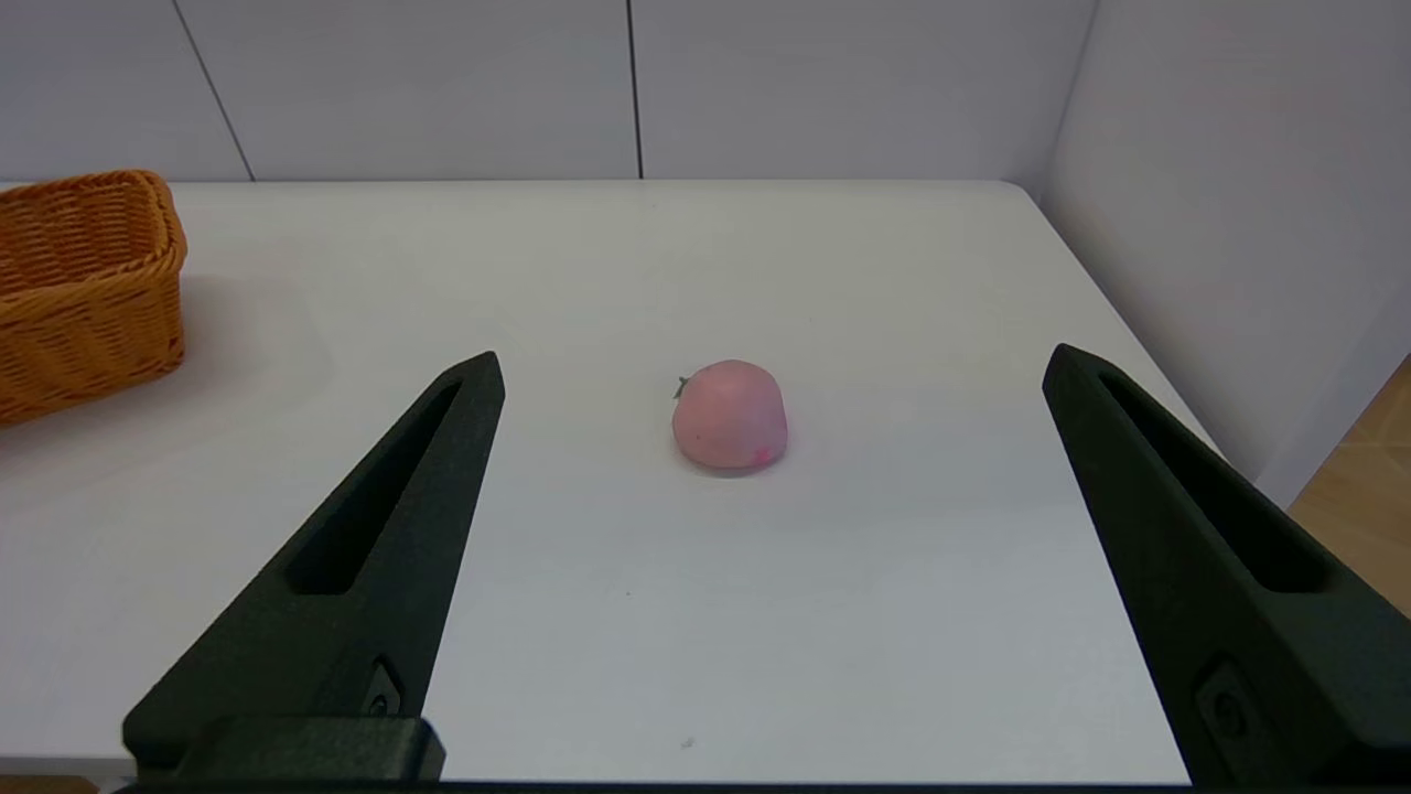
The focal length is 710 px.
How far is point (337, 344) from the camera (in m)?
0.464
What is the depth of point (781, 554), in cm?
32.3
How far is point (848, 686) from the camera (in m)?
0.273
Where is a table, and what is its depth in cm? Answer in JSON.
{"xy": [663, 275], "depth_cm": 53.0}
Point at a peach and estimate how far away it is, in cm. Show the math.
Location: (729, 417)
Endpoints: (715, 363), (741, 475)
Size in the image = sqrt((741 - 715)^2 + (475 - 363)^2) = 115 px
Physical size: about 5.8 cm
Depth = focal length * physical size / size in the image = 710 * 5.8 / 115 = 35.8 cm
